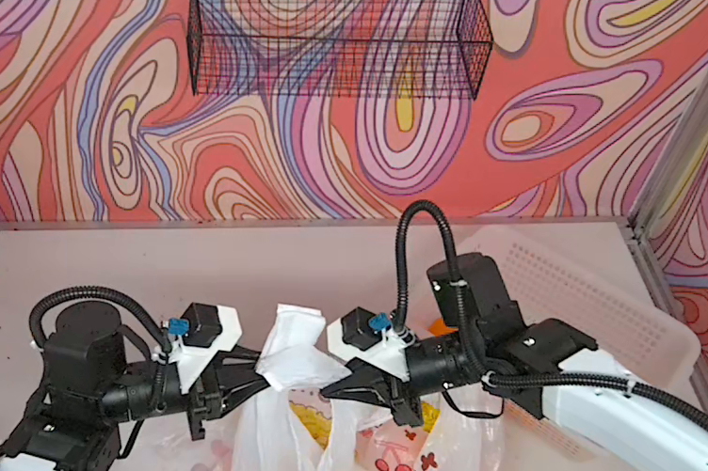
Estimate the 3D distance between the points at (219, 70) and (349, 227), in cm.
36.9
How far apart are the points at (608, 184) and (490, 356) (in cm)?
75.1
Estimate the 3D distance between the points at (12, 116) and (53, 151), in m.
0.085
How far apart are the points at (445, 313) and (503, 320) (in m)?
0.054
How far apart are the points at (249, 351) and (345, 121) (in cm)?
55.3
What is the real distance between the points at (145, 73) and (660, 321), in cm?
83.1
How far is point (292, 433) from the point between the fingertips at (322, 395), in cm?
5.3
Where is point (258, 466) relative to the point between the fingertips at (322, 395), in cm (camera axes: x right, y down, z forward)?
-7.0, 7.9, -0.1
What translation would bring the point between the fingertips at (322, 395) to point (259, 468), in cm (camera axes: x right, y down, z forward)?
-6.9, 8.1, 0.0
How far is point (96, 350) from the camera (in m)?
0.588
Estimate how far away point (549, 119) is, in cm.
112.0
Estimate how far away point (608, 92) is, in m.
1.070
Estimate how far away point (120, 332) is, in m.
0.607
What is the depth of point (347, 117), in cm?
111.0
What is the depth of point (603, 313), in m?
1.020
